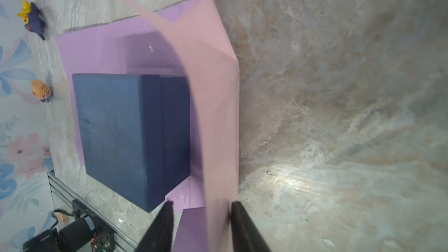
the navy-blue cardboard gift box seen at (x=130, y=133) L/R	left
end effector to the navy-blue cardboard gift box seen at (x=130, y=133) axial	8.3 centimeters
